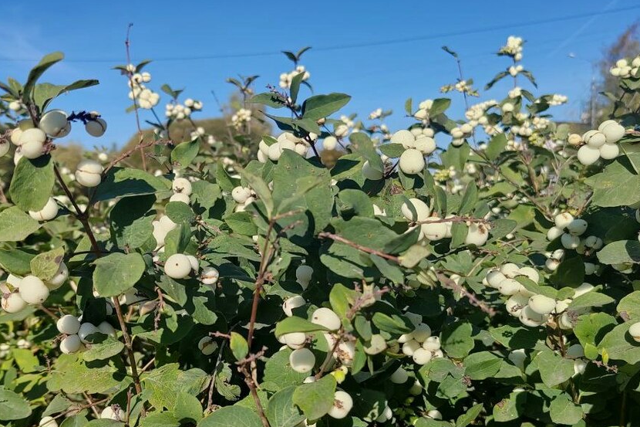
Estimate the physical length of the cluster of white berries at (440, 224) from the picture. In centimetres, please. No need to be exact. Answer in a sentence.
In real life, the cluster of white berries at (440, 224) is about 5 centimetres long.
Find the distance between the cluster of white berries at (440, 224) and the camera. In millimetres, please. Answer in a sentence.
Along the camera's viewing axis, the cluster of white berries at (440, 224) is 304 millimetres out.
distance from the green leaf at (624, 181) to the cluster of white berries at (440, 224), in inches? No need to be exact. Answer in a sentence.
The straight-line distance between the green leaf at (624, 181) and the cluster of white berries at (440, 224) is 5 inches.
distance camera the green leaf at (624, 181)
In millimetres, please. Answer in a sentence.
The green leaf at (624, 181) appears at a camera distance of 348 millimetres.
